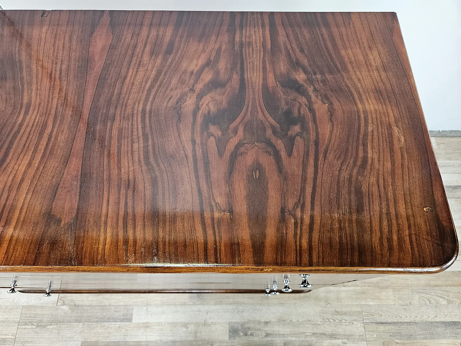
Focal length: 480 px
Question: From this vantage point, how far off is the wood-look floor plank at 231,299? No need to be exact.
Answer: around 1.7 m

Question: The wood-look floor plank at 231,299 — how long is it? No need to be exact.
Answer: around 1.2 m

